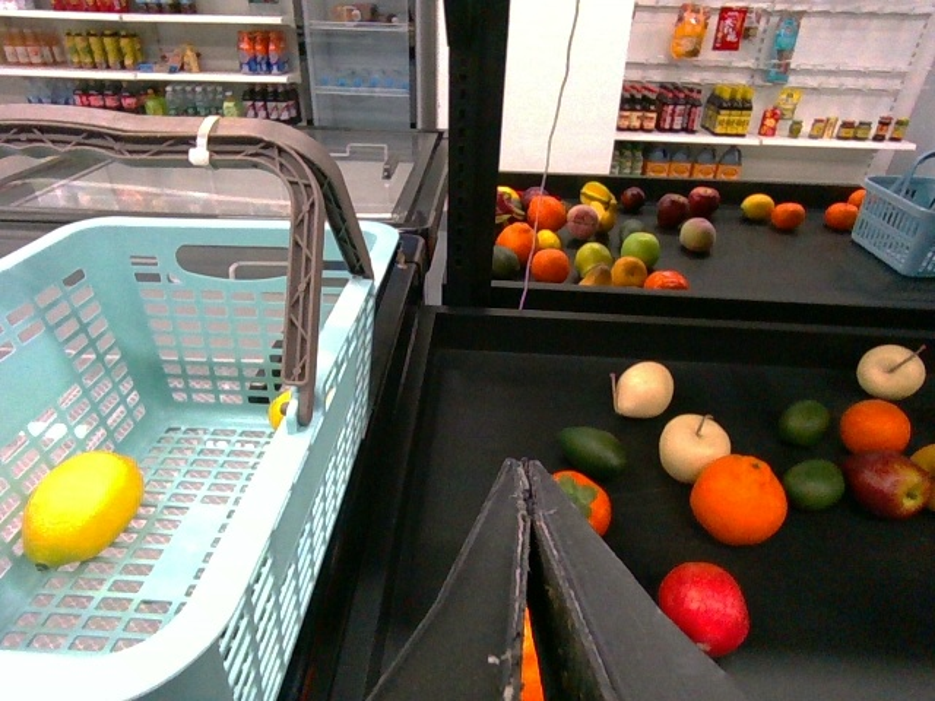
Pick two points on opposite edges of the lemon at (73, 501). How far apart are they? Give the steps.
Real size ≈ 6.3 cm
Edge pixels: (46, 474), (113, 541)
Size in the image = √((113 − 46)² + (541 − 474)²) = 95 px
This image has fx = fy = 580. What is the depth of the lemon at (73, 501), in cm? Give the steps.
Distance from the camera = focal length × real size / size in the image = 580 × 6.3 / 95 = 38.5 cm
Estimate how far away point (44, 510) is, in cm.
37.2
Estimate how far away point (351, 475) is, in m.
0.51
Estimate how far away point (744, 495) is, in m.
0.61
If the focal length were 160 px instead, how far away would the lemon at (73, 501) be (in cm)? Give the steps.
Distance from the camera = focal length × real size / size in the image = 160 × 6.3 / 95 = 10.6 cm
